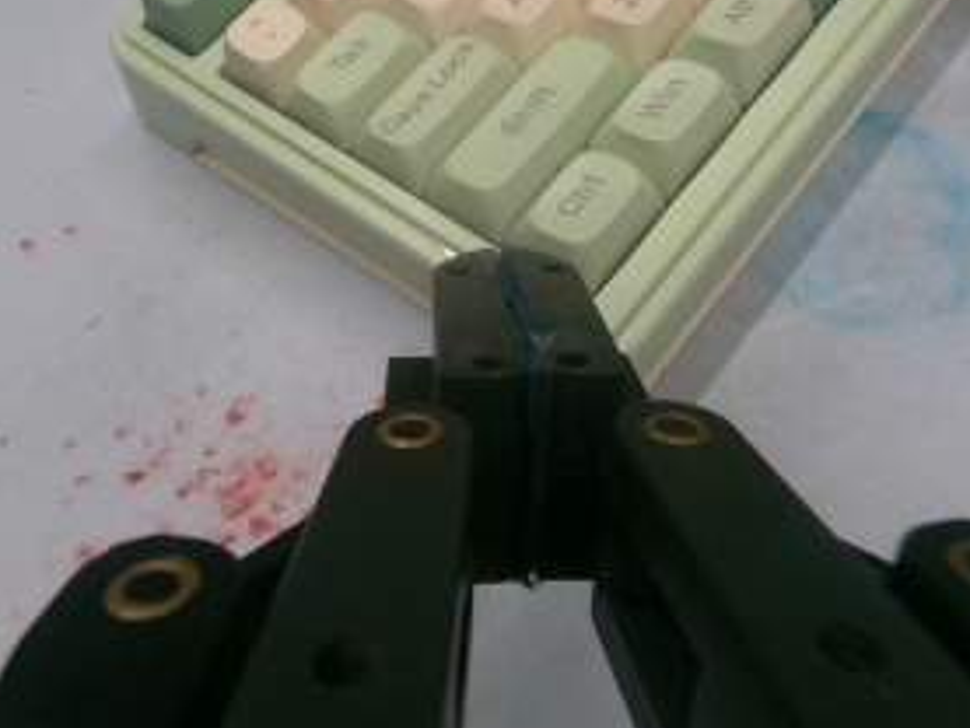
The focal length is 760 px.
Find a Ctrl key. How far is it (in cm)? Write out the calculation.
Position in the image: (597, 211)
Endpoints: (552, 190), (629, 250)
Apparent span = sqrt((629 - 552)**2 + (250 - 190)**2) = 98 px
True span ~ 1.6 cm
Depth = focal length * true span / apparent span = 760 * 1.6 / 98 = 12.4 cm
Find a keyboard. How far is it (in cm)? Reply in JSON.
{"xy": [586, 103], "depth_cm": 13.3}
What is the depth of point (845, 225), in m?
0.143
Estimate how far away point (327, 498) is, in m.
0.068
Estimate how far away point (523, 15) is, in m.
0.142
